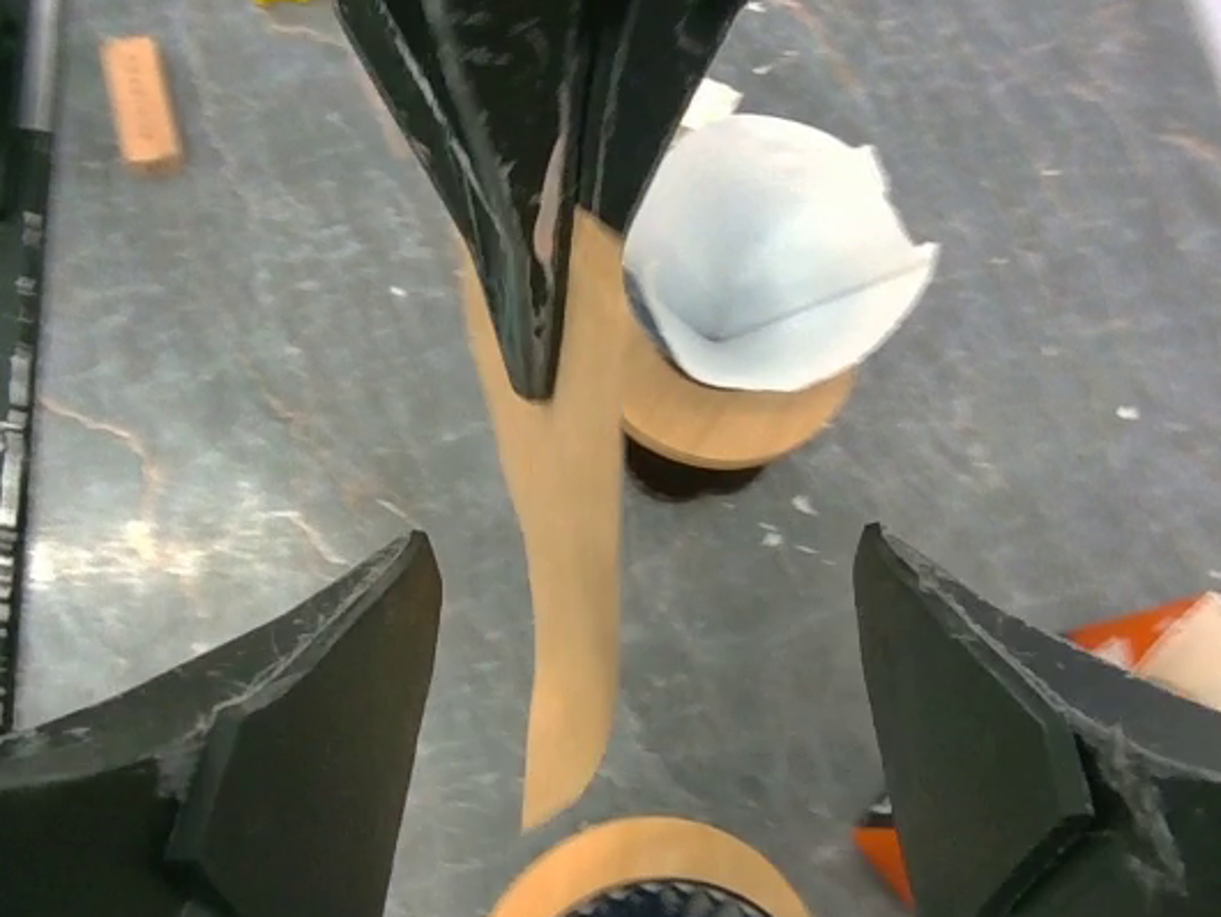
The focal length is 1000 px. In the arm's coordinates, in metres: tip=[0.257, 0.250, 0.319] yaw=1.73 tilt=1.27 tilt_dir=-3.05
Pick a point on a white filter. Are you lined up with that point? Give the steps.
White filter: at (779, 268)
Where the gripper would land, going straight down: (614, 596)
Error right in the image ≈ 0.086 m
Error up in the image ≈ 0.164 m
Image right, in the arm's axes = (cos(yaw), sin(yaw)) = (cos(1.73), sin(1.73)) = (-0.159, 0.987)
Image up, in the arm's axes = (-sin(yaw), cos(yaw)) = (-0.987, -0.159)
Move = error right × image right + error up × image up = 0.086 × (-0.159, 0.987) + 0.164 × (-0.987, -0.159) = (-0.176, 0.059) m
Goal = tip + move = (0.257, 0.250) + (-0.176, 0.059) = (0.081, 0.309) m
Length of the move = √((-0.176)² + 0.059²) = 0.186 m
Lined up (within 0.02 m)? 0.186 ≥ 0.02, so no
